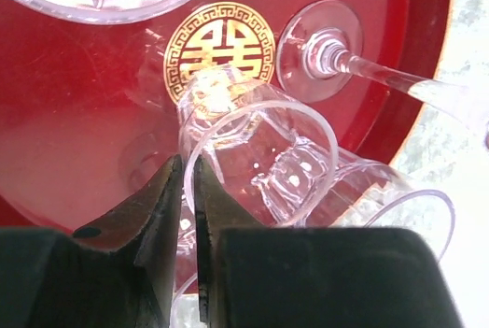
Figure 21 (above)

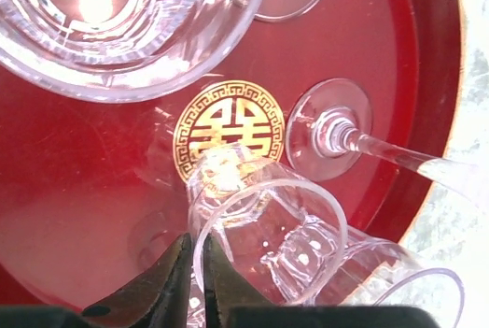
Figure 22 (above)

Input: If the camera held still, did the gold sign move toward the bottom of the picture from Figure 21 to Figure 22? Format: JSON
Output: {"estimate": "yes"}
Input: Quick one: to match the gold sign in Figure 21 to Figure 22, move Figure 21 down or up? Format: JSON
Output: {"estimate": "down"}
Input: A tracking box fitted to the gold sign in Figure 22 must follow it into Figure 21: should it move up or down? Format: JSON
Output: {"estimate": "up"}
